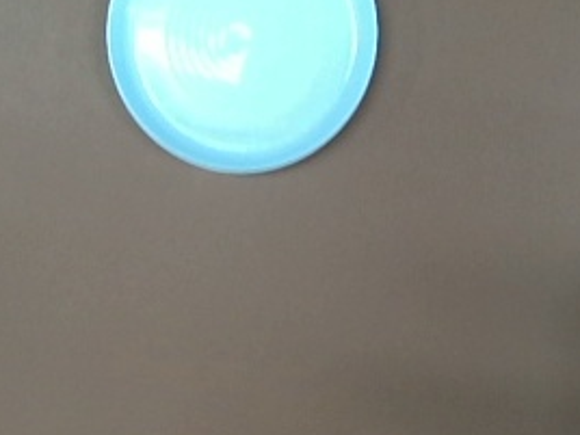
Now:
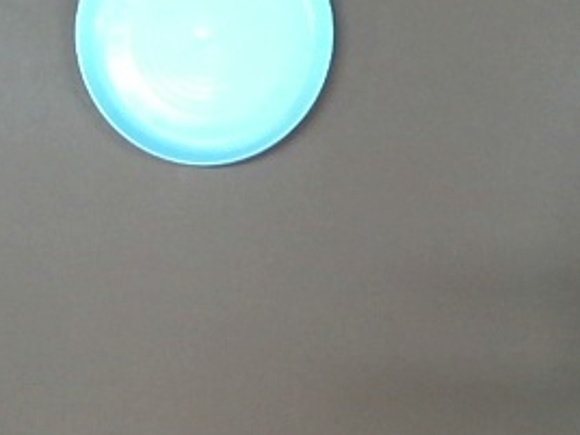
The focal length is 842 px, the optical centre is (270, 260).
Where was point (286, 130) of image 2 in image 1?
[313, 147]
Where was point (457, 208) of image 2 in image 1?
[476, 252]
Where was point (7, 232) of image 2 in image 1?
[9, 208]
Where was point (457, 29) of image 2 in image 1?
[505, 66]
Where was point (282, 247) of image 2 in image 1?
[290, 265]
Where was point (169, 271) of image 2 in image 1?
[171, 273]
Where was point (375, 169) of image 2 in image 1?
[398, 199]
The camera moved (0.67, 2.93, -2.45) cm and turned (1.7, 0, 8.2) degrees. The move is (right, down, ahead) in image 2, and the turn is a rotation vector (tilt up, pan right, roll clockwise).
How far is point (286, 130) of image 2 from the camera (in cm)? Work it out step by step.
Same point in image 1: (313, 147)
Lens distortion: small
Corrected for the turn = (313, 147) rotated by (-1.7, 0, -8.2) degrees = (298, 167)
Parallax in y = 167 − 130 = 37 px
Pixels from centre = 167 − 260 = -93 px
Depth = (focal length × move down − pixels from centre × move ahead) / parallax = (842 × 2.93 − (-93) × (-2.45)) / 37 = (2467.06 − 227.85) / 37 = 2239.21 / 37 = 60.5 cm
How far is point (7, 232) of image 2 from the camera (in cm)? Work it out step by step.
Same point in image 1: (9, 208)
Lens distortion: small
Corrected for the turn = (9, 208) rotated by (-1.7, 0, -8.2) degrees = (6, 271)
Parallax in y = 271 − 232 = 39 px
Pixels from centre = 271 − 260 = 11 px
Depth = (focal length × move down − pixels from centre × move ahead) / parallax = (842 × 2.93 − 11 × (-2.45)) / 39 = (2467.06 − (-26.95)) / 39 = 2494.01 / 39 = 63.9 cm
